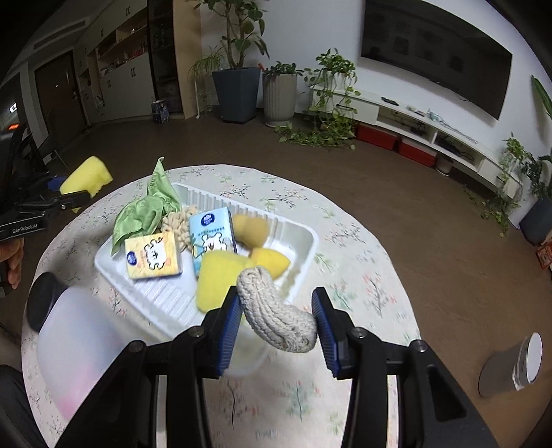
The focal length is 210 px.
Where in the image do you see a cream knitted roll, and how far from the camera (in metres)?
[276, 315], 0.097 metres

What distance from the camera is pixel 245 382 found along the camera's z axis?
17.5cm

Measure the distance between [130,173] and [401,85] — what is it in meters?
2.270

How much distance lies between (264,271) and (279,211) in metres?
0.220

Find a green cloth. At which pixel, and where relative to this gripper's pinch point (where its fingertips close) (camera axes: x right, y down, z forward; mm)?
[148,210], offset (-173, -76, 115)

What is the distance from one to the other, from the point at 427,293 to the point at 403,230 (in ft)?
1.170

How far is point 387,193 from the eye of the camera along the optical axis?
111.8 cm

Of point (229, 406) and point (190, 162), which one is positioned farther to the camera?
point (190, 162)

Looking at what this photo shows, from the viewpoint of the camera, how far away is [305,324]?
0.316 feet

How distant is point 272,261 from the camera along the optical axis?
0.749 feet

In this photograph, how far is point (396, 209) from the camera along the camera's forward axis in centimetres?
103.8

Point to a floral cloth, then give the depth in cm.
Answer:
(348, 262), 26.9 cm

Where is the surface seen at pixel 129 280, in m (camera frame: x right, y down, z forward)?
(-0.205, 0.056, 0.238)

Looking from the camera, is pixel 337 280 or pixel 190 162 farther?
pixel 190 162

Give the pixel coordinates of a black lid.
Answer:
(43, 305)

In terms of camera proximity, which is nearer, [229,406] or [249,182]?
[229,406]

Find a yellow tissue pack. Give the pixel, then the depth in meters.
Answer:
(153, 255), 0.225 meters

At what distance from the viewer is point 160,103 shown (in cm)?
178.5

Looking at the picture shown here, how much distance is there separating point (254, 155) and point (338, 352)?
1424 mm

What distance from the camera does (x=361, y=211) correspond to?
1.017 m

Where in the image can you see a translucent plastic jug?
(79, 348)

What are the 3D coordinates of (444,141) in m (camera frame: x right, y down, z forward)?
(1.400, -0.821, 1.212)

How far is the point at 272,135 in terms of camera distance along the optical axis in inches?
60.82
